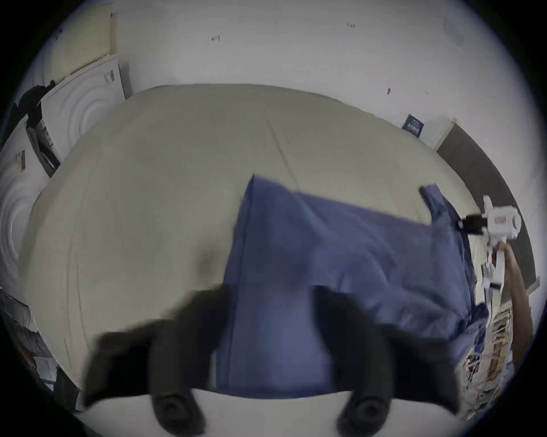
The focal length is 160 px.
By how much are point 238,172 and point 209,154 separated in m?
0.070

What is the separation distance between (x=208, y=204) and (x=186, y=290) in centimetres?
10.6

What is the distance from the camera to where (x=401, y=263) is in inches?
6.93

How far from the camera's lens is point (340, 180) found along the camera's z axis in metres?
0.257

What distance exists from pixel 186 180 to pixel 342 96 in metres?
0.909

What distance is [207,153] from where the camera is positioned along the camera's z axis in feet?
0.802

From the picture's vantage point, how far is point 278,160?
25.6 cm

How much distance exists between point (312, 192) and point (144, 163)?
0.294 m

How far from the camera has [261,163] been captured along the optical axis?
0.810ft

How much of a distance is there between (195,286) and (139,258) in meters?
0.080

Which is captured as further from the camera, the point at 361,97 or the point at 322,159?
the point at 361,97

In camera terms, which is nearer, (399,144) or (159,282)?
(159,282)

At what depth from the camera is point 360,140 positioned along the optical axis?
1.251 ft

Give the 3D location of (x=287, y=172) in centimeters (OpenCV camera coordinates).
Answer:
(2.1, -7.2, 24.3)

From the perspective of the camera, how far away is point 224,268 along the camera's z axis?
15.6 cm

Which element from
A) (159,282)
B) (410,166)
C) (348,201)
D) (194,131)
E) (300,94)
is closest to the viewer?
(159,282)

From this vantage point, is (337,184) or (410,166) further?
(410,166)

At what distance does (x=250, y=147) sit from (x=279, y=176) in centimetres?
8.5

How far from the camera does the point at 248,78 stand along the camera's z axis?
24.35 inches

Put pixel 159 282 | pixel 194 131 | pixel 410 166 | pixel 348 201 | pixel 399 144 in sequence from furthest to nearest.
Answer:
1. pixel 399 144
2. pixel 410 166
3. pixel 194 131
4. pixel 348 201
5. pixel 159 282

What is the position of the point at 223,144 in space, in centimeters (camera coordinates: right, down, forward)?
(-9.0, -13.5, 26.3)

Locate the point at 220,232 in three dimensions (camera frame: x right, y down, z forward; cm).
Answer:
(-6.0, 1.5, 17.5)

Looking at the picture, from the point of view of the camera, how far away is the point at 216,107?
36.7 cm
